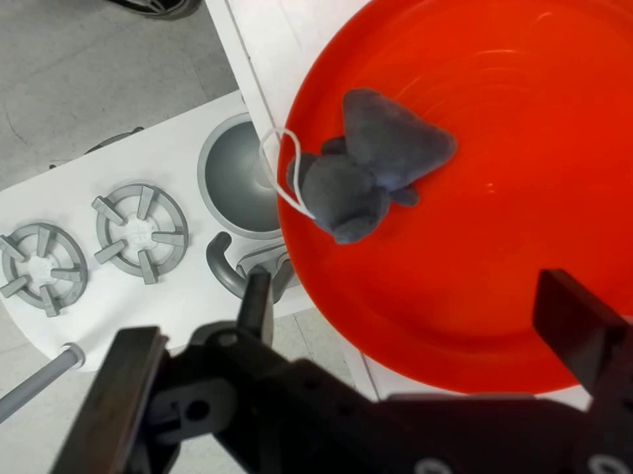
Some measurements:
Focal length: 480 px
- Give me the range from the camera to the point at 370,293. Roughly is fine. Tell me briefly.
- 23cm from the camera.
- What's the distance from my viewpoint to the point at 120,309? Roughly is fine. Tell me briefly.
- Looks like 70cm.
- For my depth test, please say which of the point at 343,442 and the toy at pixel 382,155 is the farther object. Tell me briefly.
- the toy at pixel 382,155
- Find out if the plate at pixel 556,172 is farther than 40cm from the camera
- no
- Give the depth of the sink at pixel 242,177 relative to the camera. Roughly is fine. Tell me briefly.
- About 65cm.
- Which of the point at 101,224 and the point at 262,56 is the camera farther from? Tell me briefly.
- The point at 101,224 lies farther out.
